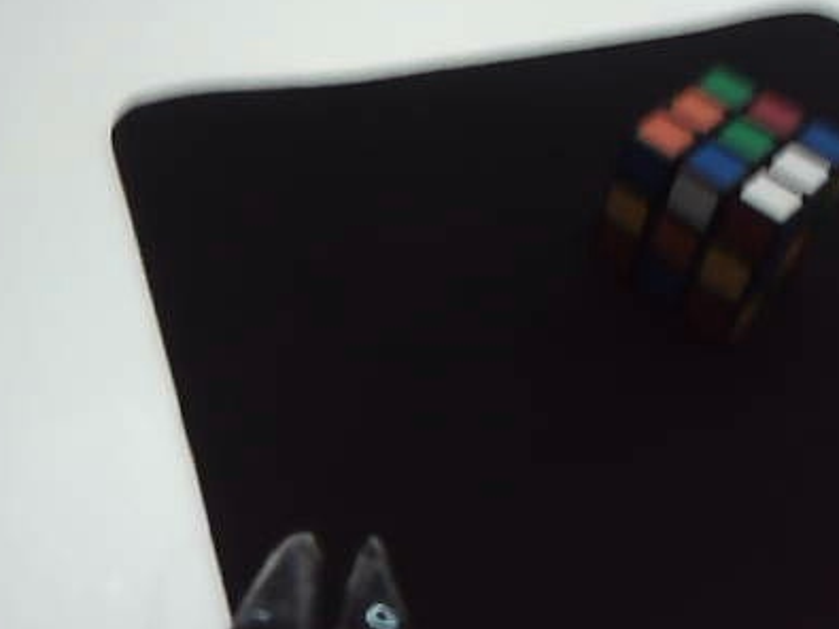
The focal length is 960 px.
Is the gripper currently to the right of the cube at (731, 179), so that it must move left? Reply YES or NO.

NO

What's the forward offset of the cube at (731, 179) from the fingertips along the tool axis? A rough figure will do. Reply in plain English.

Around 0.20m forward.

